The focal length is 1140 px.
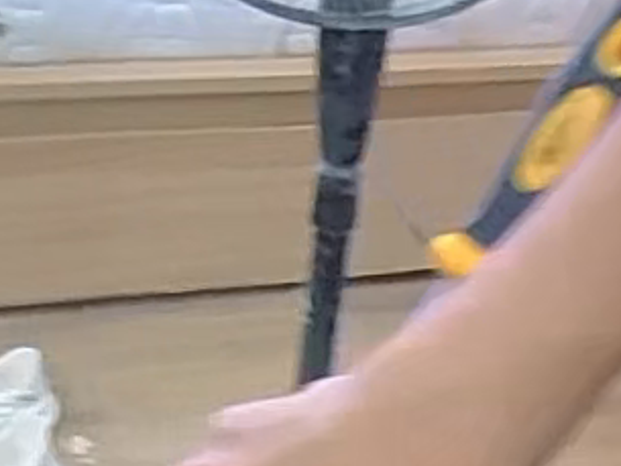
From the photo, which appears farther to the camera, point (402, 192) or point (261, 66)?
point (402, 192)

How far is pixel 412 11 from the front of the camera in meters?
0.901

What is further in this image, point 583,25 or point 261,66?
point 583,25

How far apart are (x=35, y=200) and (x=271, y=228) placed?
357 mm

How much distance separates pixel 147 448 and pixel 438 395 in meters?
1.169

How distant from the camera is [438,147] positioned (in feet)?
5.843

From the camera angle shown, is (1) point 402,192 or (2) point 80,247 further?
(1) point 402,192

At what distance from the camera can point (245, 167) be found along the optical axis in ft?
5.413

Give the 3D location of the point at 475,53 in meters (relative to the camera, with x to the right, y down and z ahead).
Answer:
(0.260, -0.284, 1.819)

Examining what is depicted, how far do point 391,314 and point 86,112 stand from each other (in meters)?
0.580

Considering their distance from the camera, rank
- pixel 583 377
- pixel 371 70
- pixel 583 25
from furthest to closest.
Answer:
1. pixel 583 25
2. pixel 371 70
3. pixel 583 377

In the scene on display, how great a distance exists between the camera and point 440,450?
0.286 meters

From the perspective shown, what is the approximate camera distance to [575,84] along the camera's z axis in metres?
0.345

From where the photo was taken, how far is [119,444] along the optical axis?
1403mm

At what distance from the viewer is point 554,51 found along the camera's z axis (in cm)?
183.8

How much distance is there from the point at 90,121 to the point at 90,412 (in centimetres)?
39.1

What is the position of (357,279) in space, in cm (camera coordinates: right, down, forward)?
(7.2, 7.2, 178.7)

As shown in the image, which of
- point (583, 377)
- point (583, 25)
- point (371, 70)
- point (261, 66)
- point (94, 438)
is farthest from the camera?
point (583, 25)

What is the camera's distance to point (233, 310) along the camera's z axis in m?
1.692

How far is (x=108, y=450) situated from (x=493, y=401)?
1.159 m

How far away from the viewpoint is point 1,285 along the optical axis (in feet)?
5.263

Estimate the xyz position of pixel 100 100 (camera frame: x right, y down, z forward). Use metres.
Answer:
(-0.287, -0.181, 1.535)

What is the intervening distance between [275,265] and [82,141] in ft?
1.212
